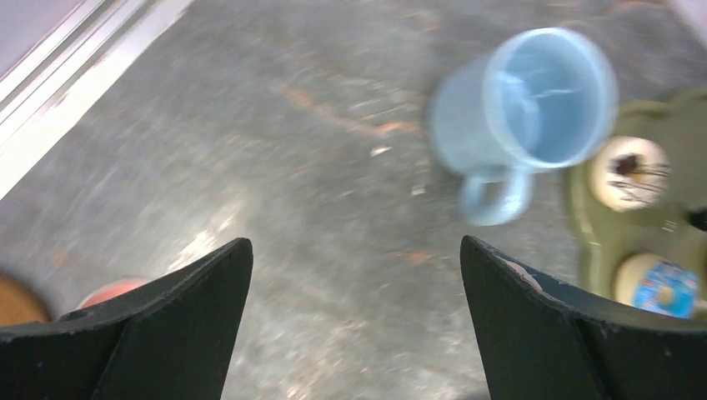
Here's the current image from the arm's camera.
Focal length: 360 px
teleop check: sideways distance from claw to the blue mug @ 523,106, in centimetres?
right by 14.7 cm
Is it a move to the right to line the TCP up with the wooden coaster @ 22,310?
no
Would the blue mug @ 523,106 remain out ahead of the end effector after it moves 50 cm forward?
no
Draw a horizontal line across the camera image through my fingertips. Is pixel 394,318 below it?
yes
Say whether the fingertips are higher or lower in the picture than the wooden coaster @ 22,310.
higher
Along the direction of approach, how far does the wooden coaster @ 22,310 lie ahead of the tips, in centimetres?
1.7 cm
